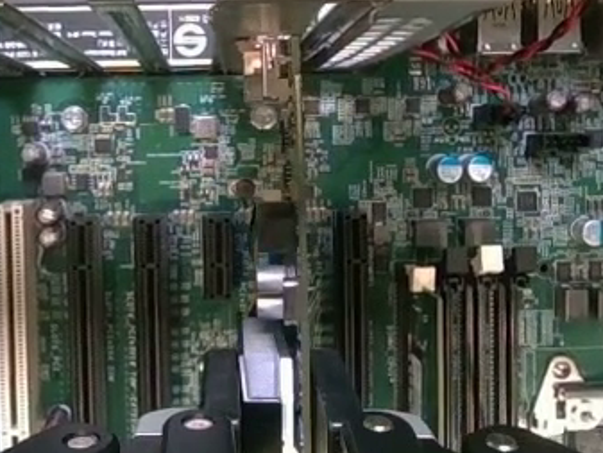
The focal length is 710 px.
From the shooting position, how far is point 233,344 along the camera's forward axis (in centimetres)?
22.3

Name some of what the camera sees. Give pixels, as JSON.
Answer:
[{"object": "gpu", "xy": [271, 290]}]

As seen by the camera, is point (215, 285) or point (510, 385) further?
point (510, 385)

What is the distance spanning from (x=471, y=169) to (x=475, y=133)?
0.014 metres

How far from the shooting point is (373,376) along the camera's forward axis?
0.754ft

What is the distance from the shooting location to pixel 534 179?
0.230 metres

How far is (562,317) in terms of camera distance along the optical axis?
23.5 centimetres

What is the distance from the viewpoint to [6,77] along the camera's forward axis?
20.4 centimetres

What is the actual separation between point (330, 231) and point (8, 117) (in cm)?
10.6

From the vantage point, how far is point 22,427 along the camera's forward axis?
20.6 centimetres

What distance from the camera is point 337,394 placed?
12.5 centimetres

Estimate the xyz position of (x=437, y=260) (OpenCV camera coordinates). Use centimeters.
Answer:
(4.1, 1.0, 22.5)

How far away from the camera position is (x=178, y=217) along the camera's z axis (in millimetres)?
216

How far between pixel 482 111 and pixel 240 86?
0.075 meters

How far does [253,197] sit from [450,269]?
0.203 ft

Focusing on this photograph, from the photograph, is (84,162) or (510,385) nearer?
(84,162)

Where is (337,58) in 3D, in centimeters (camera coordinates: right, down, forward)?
(0.9, -4.3, 17.7)

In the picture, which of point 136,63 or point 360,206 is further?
point 360,206
